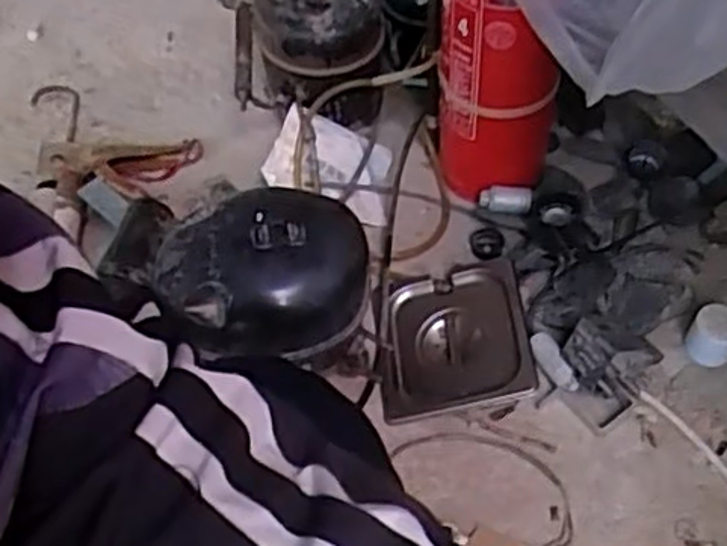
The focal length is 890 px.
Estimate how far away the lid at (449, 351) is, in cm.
93.1
